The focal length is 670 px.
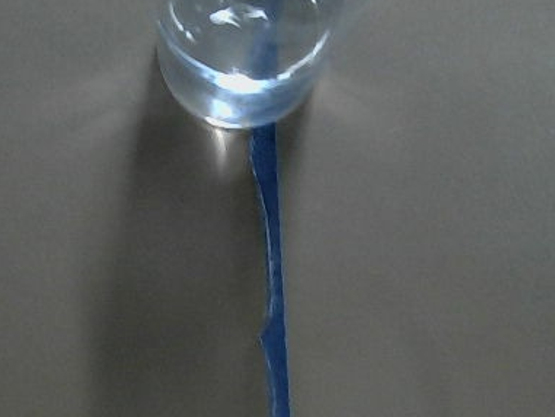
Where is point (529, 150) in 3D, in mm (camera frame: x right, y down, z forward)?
(96, -22, 269)

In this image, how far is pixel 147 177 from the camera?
24.1 centimetres

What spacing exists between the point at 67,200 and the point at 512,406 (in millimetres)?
178

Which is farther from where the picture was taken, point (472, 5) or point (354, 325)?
point (472, 5)

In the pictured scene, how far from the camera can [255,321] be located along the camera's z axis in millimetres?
242

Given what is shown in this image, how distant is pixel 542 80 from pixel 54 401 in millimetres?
218

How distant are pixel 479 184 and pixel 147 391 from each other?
14.5cm

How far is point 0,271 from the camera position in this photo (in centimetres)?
22.8

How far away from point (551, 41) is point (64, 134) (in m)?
0.191

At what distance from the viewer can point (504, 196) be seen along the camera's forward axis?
0.265 meters

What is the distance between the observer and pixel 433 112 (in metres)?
0.264

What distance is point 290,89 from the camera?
253mm

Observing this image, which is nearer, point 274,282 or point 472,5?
point 274,282

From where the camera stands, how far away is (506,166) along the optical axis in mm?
266

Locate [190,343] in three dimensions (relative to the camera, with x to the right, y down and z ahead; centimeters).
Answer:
(-3.1, 4.8, 23.7)

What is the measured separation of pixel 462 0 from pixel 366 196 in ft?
0.285

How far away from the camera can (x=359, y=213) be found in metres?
0.254

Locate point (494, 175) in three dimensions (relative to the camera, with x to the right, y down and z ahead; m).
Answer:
(0.082, -0.012, 0.265)

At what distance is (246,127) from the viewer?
0.820 ft

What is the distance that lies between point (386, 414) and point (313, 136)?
0.105 metres
